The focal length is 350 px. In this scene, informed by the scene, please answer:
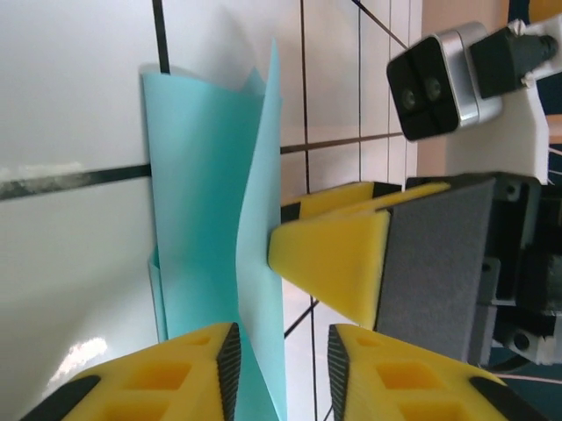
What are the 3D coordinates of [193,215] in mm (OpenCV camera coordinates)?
(-30, 1, 121)

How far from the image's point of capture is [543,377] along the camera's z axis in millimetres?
589

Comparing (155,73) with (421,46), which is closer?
(155,73)

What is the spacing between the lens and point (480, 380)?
0.202 feet

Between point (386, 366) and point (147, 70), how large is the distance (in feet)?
0.331

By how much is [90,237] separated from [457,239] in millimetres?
103

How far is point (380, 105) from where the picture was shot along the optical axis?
0.329 metres

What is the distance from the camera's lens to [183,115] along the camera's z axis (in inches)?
4.51

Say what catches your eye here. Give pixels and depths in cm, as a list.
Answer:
- white table (70, 105): 8.4 cm
- paper (202, 219): 12.5 cm

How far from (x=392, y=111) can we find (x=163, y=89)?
0.318m

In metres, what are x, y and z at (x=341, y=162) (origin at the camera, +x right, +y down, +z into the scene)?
(0.044, -0.036, 0.248)

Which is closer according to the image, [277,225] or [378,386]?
[378,386]

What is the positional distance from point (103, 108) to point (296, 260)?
71 millimetres

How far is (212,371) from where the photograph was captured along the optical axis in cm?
6.5

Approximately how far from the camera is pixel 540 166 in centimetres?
13.2

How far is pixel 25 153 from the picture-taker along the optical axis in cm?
7.7

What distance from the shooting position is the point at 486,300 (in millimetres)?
113
